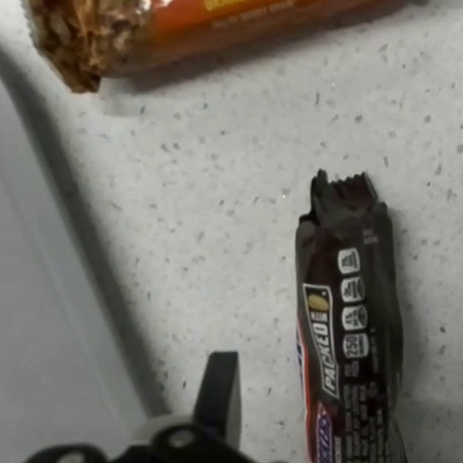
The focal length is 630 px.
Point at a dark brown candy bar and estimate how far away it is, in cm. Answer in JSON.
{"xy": [348, 303], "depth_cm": 18.4}
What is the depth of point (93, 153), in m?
0.205
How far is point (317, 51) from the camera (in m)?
0.198
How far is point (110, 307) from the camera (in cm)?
21.6
